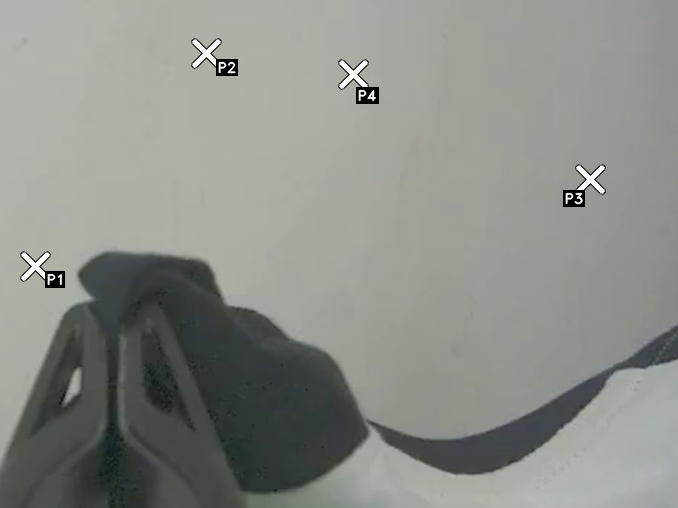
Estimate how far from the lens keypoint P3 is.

0.638 meters

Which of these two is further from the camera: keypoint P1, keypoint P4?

Keypoint P4

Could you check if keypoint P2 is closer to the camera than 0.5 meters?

Yes

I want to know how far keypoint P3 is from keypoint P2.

0.359 meters

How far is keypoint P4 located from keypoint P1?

0.238 meters

